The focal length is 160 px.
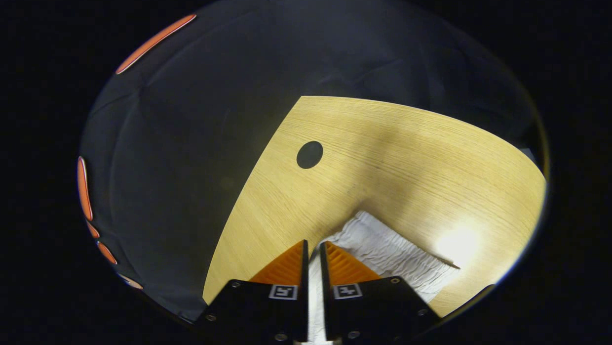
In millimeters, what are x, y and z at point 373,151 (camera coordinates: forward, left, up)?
(204, -93, 33)

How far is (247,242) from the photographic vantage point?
0.29 metres

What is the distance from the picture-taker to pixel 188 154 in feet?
0.79

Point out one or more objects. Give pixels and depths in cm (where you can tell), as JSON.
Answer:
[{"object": "trousers", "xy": [387, 250], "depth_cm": 13.7}, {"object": "table", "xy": [387, 151], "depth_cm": 19.2}, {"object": "bright light glare", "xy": [458, 242]}]

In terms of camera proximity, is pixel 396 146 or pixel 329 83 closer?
pixel 396 146

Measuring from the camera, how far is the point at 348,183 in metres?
0.21

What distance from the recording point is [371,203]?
0.590 ft

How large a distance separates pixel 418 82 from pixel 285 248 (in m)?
0.65

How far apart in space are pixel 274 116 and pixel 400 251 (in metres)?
0.38

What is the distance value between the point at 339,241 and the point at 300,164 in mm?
163

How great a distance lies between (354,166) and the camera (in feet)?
0.70

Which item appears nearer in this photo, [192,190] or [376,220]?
[376,220]

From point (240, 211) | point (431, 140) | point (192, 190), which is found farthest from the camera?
point (240, 211)

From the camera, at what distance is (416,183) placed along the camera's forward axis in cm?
15.3

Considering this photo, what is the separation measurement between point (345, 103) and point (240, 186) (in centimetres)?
31.7

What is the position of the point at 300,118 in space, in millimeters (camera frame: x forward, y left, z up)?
(336, 12, 136)

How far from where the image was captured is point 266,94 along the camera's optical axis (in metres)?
0.30

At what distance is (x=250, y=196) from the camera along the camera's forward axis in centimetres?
33.5
